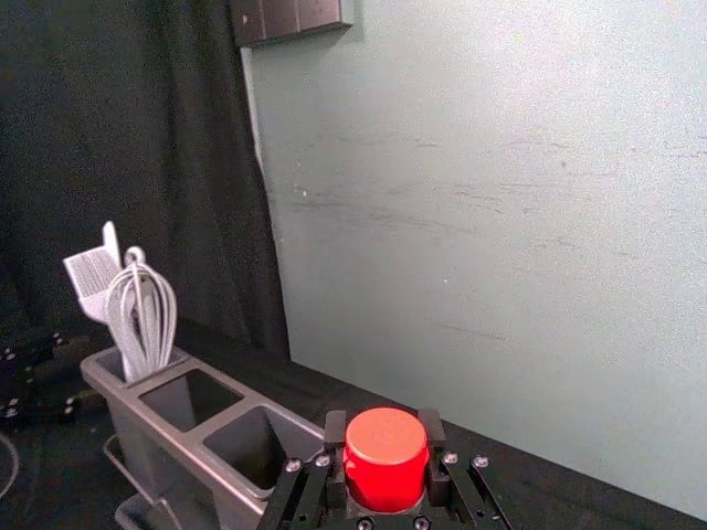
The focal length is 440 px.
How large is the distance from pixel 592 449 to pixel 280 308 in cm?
69.8

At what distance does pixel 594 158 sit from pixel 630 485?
1.718 ft

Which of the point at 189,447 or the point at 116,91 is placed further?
the point at 116,91

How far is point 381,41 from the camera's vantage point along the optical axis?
27.86 inches

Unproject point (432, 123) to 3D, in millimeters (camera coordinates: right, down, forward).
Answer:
(129, -231, 700)

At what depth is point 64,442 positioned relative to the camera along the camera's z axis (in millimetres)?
485

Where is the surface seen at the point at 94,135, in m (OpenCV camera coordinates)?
(-0.461, -0.234, 0.769)

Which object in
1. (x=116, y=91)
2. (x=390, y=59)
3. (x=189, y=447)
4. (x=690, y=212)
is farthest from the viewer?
(x=116, y=91)

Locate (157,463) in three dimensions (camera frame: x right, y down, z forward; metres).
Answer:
(-0.149, 0.150, 0.329)

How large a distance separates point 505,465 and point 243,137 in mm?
766

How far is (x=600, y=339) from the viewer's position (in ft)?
2.12

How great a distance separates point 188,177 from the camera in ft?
2.91

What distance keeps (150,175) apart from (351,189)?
394 millimetres

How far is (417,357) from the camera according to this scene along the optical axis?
34.32 inches

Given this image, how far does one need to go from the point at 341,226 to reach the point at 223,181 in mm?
271

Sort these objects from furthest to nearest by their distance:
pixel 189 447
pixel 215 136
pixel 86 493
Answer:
pixel 215 136 > pixel 86 493 > pixel 189 447

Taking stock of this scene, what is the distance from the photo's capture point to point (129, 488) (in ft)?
1.37

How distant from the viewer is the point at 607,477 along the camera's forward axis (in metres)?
0.71

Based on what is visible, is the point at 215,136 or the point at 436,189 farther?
the point at 215,136

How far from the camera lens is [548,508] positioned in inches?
14.59

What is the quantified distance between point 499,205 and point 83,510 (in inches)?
25.14

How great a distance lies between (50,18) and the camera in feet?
2.27
